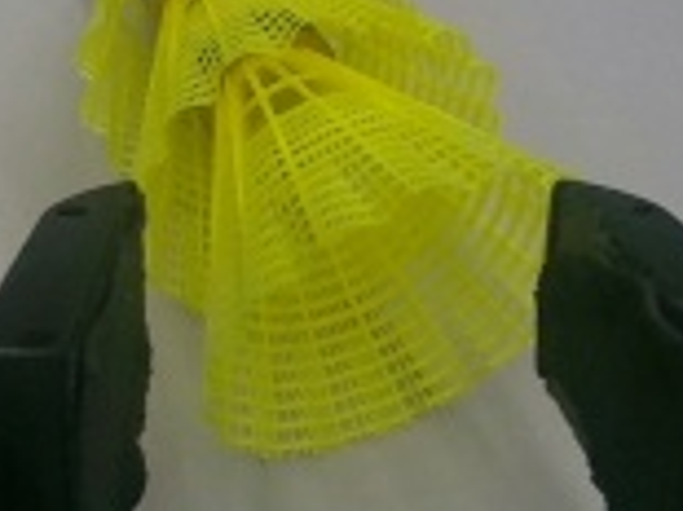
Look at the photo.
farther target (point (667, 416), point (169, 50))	Point (169, 50)
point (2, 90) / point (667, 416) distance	15.2 cm
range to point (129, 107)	16.5 cm
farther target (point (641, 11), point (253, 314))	Point (641, 11)
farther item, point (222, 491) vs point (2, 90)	Point (2, 90)
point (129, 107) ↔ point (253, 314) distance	4.5 cm
